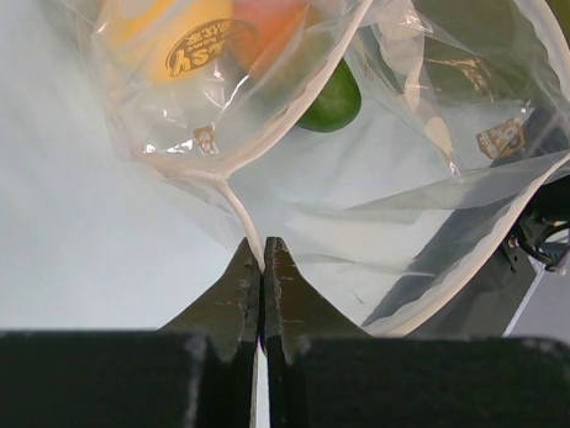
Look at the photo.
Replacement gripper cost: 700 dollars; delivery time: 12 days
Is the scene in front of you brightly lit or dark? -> Brightly lit
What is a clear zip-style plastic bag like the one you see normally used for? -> Storing and carrying small items
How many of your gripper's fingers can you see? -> I can see two gripper fingers.
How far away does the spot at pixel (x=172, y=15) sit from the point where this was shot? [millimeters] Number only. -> 274
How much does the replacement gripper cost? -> The replacement gripper costs 700 dollars.
